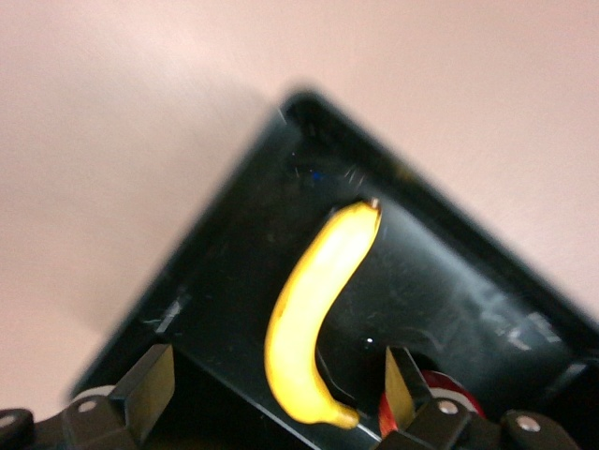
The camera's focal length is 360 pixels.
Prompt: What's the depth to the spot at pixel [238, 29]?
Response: Roughly 27 cm.

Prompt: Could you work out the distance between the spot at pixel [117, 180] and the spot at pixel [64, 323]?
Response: Roughly 14 cm.

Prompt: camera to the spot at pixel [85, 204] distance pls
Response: Roughly 30 cm.

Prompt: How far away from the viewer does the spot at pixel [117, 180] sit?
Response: Roughly 29 cm.

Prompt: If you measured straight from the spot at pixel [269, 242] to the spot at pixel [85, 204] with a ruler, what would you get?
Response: Roughly 16 cm.

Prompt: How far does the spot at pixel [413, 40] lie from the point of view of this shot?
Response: Roughly 26 cm.

